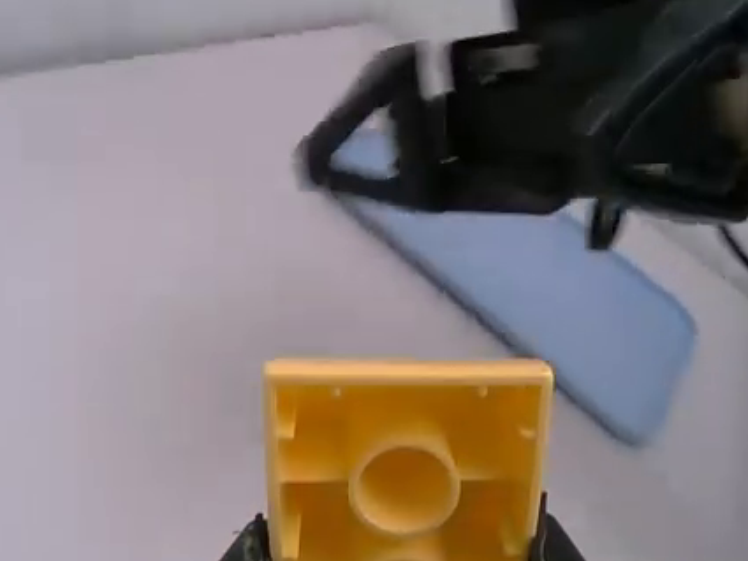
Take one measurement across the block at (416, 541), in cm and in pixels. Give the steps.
Actual span ≈ 3.2 cm
Edges: (270, 541), (537, 541)
Span in the image = 537 - 270 = 267 px
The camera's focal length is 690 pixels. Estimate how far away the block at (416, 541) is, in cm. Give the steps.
Distance from the camera = focal length · actual span / span in the image = 690 · 3.2 / 267 = 8.3 cm
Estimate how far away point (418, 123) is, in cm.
23.8
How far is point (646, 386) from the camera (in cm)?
60.1
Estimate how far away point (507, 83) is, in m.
0.243
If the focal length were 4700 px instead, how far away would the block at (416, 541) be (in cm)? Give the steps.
Distance from the camera = focal length · actual span / span in the image = 4700 · 3.2 / 267 = 56.3 cm
